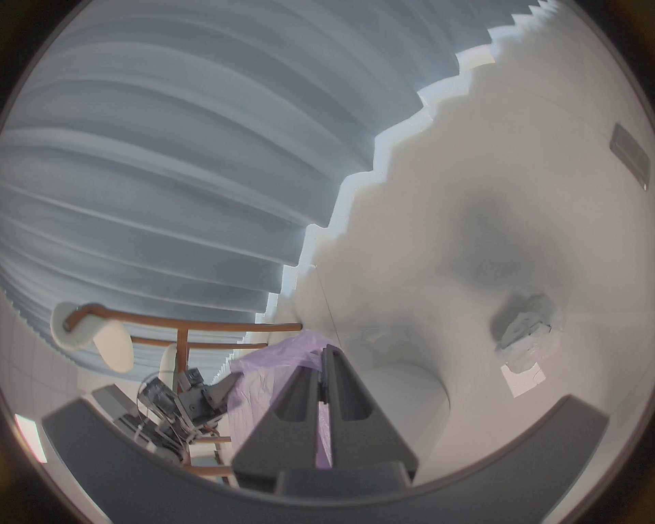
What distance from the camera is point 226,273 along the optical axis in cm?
61.2

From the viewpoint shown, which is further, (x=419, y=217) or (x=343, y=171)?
(x=343, y=171)

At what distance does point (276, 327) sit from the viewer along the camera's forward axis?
0.563 meters

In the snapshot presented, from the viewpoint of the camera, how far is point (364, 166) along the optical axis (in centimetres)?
44.9

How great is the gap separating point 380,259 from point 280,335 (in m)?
0.554

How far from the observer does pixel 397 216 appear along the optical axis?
0.402m

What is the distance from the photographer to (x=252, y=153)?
37.7cm

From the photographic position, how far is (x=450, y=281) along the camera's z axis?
280 millimetres

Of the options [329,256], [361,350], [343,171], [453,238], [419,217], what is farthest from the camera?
[329,256]

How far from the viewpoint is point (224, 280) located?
0.610 metres

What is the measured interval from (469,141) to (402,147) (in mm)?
192

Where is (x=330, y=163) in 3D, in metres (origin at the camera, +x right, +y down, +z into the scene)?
(0.010, -0.290, 0.474)

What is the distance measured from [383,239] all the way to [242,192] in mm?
369

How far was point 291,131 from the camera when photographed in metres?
0.366

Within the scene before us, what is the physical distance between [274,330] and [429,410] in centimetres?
49.1

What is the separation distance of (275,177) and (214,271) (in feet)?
1.349

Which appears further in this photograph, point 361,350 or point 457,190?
point 361,350

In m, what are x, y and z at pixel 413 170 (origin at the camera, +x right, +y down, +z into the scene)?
(0.218, -0.233, 0.383)

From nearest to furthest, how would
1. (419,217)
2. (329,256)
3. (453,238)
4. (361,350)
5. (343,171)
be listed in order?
1. (453,238)
2. (419,217)
3. (361,350)
4. (343,171)
5. (329,256)

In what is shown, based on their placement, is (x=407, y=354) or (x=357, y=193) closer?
(x=407, y=354)

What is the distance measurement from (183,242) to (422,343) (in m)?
0.756

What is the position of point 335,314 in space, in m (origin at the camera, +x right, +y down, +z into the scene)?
(0.025, 0.150, 0.498)

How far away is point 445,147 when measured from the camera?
1.043 feet
